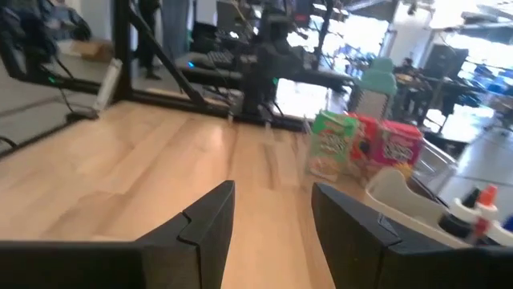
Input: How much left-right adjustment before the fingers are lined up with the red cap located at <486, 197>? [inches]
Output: right 10.5 inches
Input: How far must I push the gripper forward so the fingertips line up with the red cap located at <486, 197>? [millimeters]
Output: 173 millimeters
